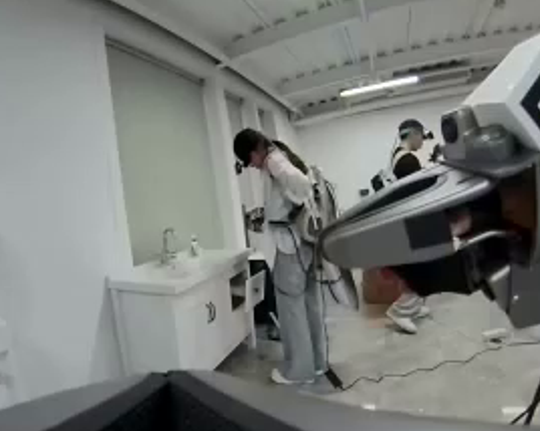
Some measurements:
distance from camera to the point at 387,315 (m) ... 2.57
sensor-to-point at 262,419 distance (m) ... 0.07
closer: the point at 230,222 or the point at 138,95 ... point at 138,95
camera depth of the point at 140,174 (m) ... 2.04
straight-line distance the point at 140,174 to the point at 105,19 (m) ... 1.18
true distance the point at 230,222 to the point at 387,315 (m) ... 1.71
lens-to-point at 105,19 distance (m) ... 1.71
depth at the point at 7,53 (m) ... 1.02
